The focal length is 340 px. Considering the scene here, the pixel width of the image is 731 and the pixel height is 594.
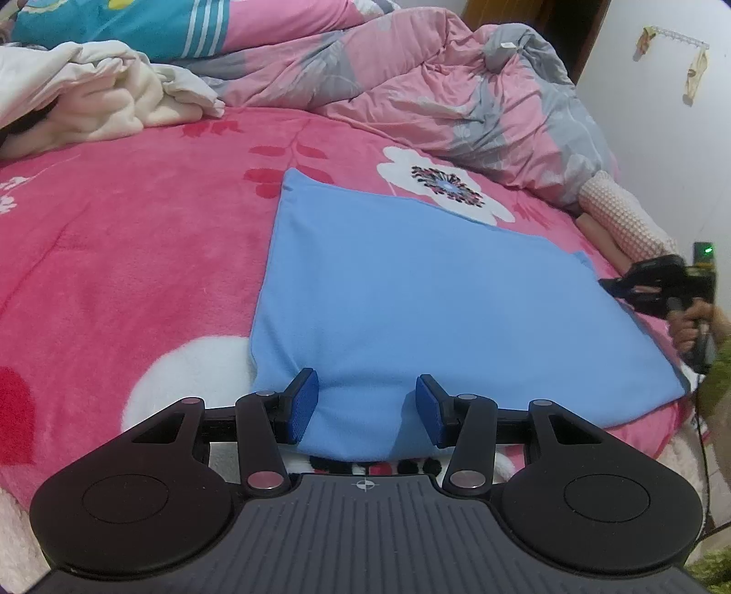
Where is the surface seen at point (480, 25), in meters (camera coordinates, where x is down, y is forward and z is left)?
(-1.895, 1.686, -0.773)

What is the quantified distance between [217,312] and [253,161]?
24.9cm

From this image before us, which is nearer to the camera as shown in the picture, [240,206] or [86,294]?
[86,294]

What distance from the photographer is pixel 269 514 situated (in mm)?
53

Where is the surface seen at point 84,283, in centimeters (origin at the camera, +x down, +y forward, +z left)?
(-1.0, 14.8, 16.6)

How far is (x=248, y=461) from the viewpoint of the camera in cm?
6.9

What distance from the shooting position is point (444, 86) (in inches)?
25.70

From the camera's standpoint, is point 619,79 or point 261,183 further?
point 619,79

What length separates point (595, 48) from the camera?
1357mm

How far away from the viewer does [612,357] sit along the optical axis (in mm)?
271

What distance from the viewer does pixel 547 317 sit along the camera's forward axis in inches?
10.94

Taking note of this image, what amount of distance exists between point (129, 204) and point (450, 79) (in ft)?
2.424

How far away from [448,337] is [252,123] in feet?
1.501

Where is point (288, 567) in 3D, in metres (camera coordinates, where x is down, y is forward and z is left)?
(0.042, 0.041, 0.013)

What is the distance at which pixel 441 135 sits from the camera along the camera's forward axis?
0.613 metres

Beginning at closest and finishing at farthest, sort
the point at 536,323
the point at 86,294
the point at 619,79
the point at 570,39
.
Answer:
the point at 86,294 → the point at 536,323 → the point at 619,79 → the point at 570,39

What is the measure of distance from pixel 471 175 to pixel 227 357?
0.616 meters

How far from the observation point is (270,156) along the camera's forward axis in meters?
0.383

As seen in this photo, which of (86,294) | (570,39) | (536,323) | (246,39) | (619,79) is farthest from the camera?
(570,39)

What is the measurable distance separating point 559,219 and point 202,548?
32.19 inches

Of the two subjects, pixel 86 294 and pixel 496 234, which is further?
pixel 496 234

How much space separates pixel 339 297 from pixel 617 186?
82.4cm

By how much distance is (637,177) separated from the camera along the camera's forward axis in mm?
1247
